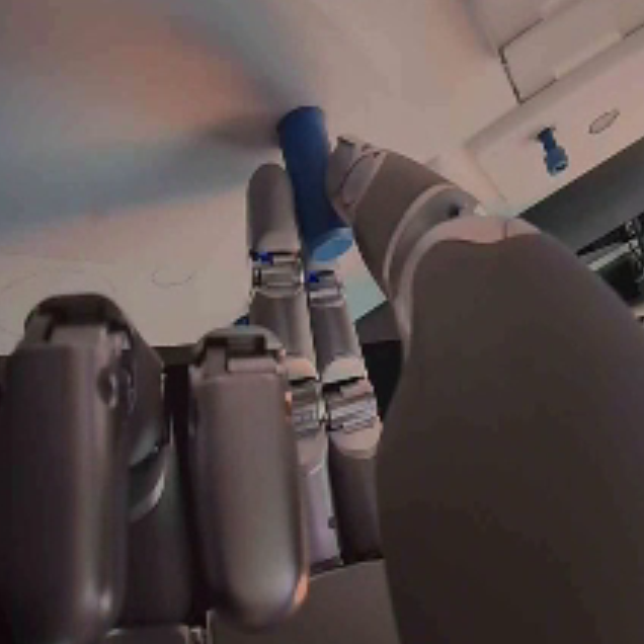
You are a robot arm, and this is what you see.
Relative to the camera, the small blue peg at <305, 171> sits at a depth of 13 cm.
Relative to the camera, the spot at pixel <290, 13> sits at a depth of 11 cm.
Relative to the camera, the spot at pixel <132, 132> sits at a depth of 12 cm.
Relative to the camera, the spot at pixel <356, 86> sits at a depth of 14 cm.
